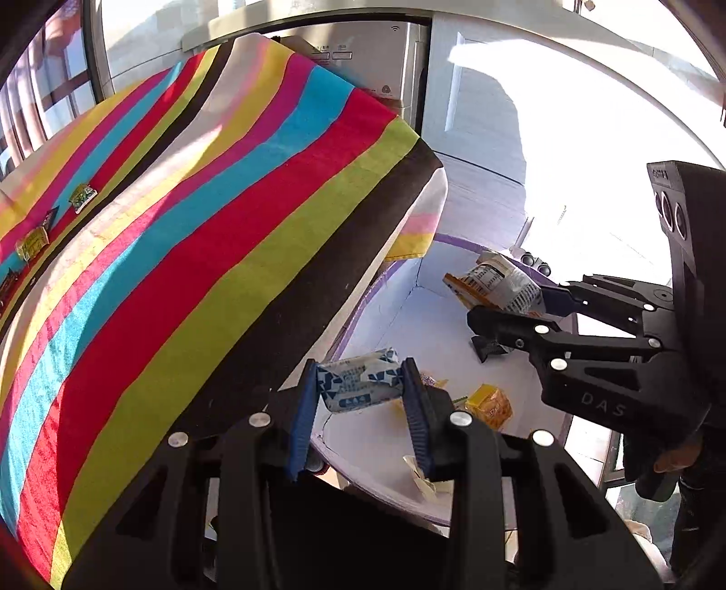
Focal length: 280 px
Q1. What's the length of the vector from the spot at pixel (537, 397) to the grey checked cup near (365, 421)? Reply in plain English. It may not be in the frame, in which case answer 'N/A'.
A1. N/A

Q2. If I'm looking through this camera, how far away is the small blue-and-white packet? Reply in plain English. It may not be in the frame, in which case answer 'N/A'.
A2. The range from the camera to the small blue-and-white packet is 0.108 meters.

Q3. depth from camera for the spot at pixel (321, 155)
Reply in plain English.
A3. The spot at pixel (321, 155) has a depth from the camera of 0.267 meters.

